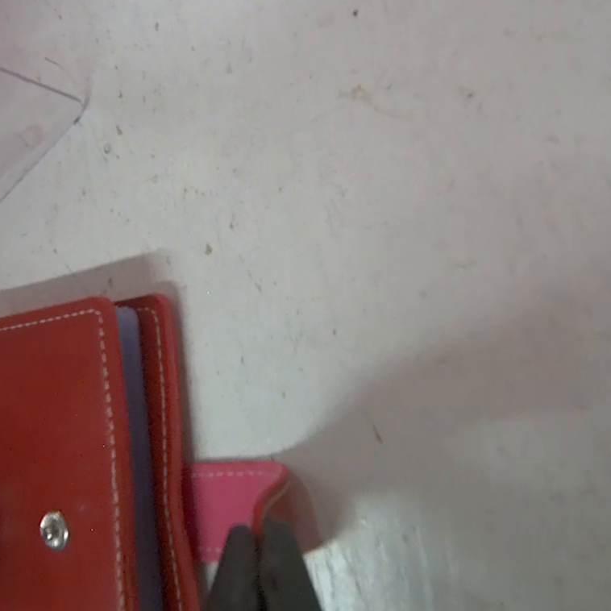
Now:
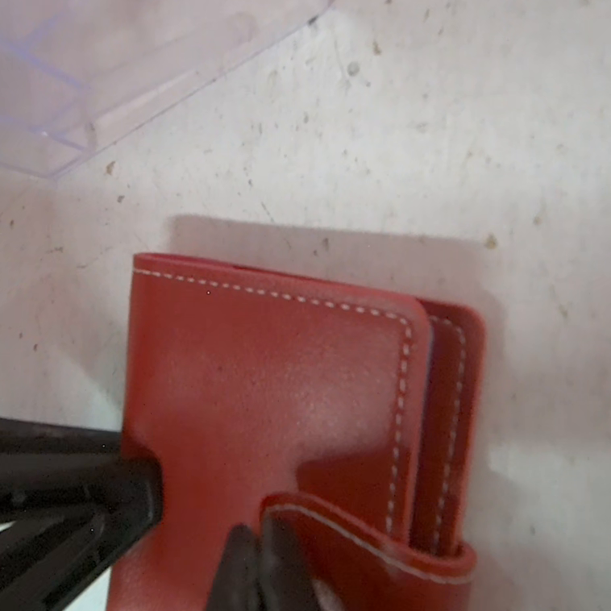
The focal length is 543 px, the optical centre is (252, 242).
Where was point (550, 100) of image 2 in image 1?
[222, 140]
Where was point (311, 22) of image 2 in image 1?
[76, 122]
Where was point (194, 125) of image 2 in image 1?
[11, 216]
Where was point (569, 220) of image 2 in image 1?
[248, 219]
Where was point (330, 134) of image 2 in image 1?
[99, 199]
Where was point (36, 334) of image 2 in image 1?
out of view
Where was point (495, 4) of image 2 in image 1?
[181, 83]
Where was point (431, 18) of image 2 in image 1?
[147, 101]
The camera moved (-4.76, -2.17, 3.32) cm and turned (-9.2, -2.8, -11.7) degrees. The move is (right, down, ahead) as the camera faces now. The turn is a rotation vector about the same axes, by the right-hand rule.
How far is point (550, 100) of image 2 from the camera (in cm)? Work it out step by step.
Same point in image 1: (222, 140)
Lens distortion: small, but non-square pixels can throw off triangulation
Estimated depth ≈ 9.8 cm
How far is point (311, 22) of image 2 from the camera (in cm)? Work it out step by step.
Same point in image 1: (76, 122)
Lens distortion: small, but non-square pixels can throw off triangulation
Estimated depth ≈ 12.3 cm
